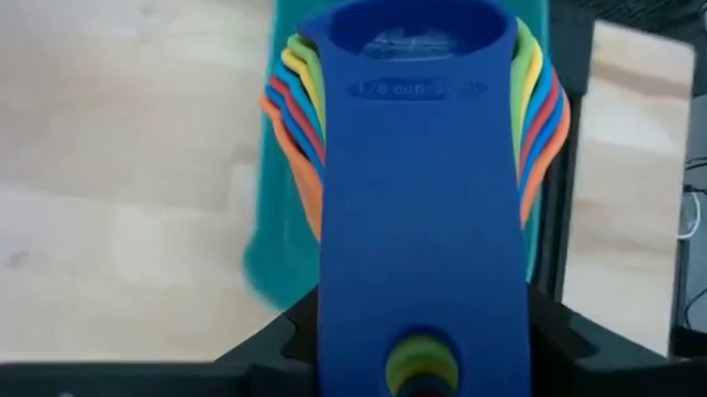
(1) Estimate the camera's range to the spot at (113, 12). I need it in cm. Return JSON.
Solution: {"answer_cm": 25.7}
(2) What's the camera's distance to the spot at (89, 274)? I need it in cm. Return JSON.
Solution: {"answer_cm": 24.8}
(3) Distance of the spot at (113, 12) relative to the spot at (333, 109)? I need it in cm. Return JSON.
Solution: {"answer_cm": 24.9}
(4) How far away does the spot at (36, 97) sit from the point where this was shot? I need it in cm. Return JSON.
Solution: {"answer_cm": 24.8}
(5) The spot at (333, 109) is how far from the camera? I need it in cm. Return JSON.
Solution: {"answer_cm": 7.6}
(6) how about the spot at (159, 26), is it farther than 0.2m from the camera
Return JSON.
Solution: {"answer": true}
